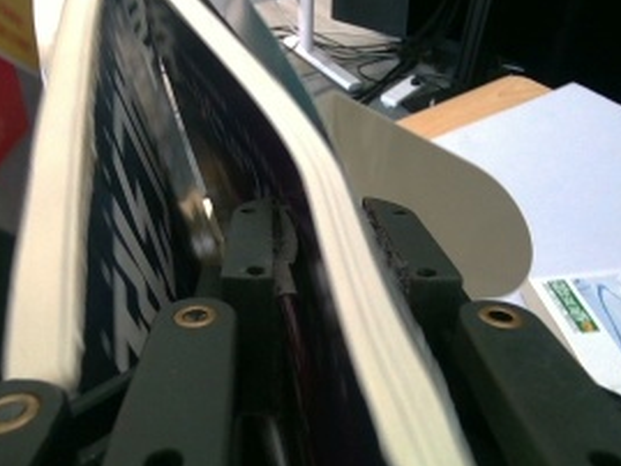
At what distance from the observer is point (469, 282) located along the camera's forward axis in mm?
265

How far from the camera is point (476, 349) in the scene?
0.069 meters

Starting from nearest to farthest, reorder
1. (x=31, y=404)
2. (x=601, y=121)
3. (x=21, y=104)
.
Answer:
(x=31, y=404) < (x=21, y=104) < (x=601, y=121)

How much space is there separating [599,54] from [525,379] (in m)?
1.661

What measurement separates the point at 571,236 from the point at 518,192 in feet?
0.217

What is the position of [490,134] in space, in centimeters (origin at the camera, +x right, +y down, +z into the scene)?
(19.5, -10.6, 55.6)

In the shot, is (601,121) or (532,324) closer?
(532,324)

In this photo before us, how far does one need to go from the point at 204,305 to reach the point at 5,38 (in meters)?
0.130

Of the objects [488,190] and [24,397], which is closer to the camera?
[24,397]

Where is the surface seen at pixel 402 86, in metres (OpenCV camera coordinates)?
(0.348, -0.557, 1.939)

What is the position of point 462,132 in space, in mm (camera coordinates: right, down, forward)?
(166, -110, 559)

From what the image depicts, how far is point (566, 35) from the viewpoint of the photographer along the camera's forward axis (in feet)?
4.903

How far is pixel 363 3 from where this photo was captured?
1.995 meters

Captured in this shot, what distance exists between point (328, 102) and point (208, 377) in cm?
24.0

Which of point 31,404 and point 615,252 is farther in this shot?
point 615,252

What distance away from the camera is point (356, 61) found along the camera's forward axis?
2.125 metres

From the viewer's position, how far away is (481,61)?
165.8cm

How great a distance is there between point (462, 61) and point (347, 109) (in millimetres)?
1565

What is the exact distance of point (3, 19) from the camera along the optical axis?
149 mm

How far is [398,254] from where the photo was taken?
9.0cm

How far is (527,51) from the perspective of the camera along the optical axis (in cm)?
163.5

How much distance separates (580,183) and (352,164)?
307 millimetres

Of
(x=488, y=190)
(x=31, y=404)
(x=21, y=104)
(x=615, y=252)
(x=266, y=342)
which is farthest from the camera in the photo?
(x=615, y=252)
